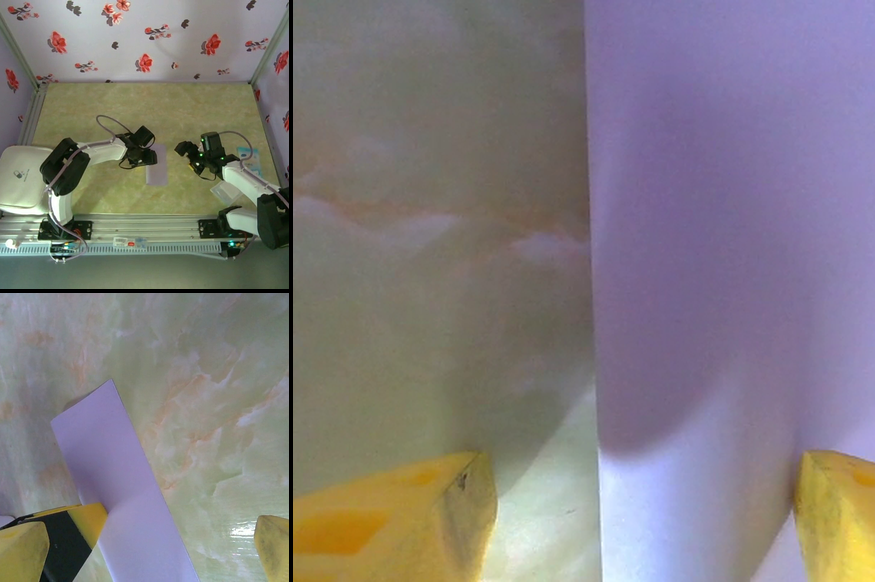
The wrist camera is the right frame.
camera depth of the paper at (808, 181): 9.4 centimeters
the paper at (808, 181) vertical displacement from gripper boresight, wrist camera: up: 3.9 centimeters
the paper at (808, 181) left/right of gripper: right
